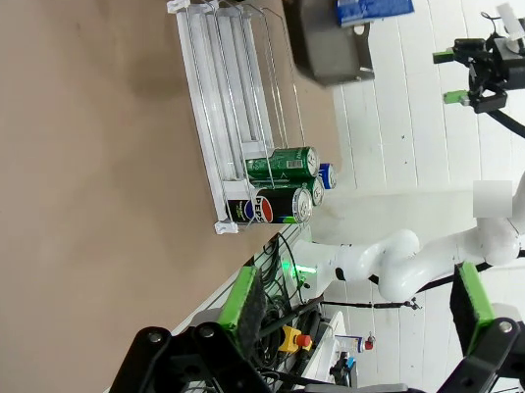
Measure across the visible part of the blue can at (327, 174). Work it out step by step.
True span ~ 4.8 cm
Edges: (327, 163), (327, 188)
Apparent span = 188 - 163 = 25 px
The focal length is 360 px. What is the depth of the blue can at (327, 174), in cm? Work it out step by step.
Distance = focal length * true span / apparent span = 360 * 4.8 / 25 = 69.1 cm
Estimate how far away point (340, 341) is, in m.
1.238
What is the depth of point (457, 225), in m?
1.876
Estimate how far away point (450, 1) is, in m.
1.673
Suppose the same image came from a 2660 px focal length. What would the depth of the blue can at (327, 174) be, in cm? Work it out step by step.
Distance = focal length * true span / apparent span = 2660 * 4.8 / 25 = 510.7 cm
